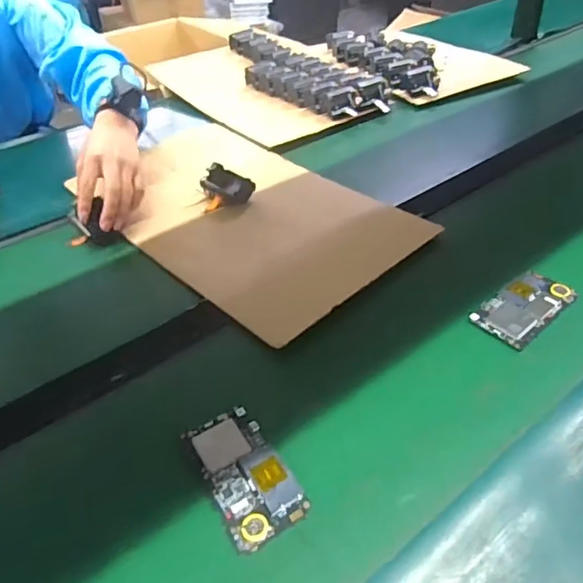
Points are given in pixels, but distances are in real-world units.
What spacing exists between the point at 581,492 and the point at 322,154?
80.0 cm

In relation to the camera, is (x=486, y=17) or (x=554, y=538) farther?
(x=486, y=17)

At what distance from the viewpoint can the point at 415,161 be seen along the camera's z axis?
40.06 inches

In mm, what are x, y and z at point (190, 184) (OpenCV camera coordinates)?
(-158, -167, 840)

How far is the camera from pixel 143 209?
0.793m

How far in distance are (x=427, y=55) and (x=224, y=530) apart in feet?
3.476

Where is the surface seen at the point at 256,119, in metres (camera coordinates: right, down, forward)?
(-0.068, -0.335, 1.043)

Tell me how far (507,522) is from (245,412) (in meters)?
0.240

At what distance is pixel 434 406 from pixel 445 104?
29.32 inches

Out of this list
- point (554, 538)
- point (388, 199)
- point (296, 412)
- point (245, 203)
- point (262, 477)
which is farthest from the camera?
point (388, 199)

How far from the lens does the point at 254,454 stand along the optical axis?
0.477 metres

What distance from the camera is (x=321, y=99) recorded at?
98.8 centimetres

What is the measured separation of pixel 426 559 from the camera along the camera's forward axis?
1.295 ft

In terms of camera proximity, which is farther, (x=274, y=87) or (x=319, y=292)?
(x=274, y=87)

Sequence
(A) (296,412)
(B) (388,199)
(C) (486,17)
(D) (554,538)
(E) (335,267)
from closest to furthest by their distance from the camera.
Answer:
(D) (554,538)
(A) (296,412)
(E) (335,267)
(B) (388,199)
(C) (486,17)

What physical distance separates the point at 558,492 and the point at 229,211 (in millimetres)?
539

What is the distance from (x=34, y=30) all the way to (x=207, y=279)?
610 mm

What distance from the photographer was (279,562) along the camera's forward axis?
41.5 cm

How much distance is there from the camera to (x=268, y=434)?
493 millimetres

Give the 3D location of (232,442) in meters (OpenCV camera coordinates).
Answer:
(-0.052, 0.134, 0.486)

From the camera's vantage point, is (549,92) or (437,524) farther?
(549,92)

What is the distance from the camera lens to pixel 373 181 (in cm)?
106.8

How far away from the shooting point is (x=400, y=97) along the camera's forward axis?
3.452ft
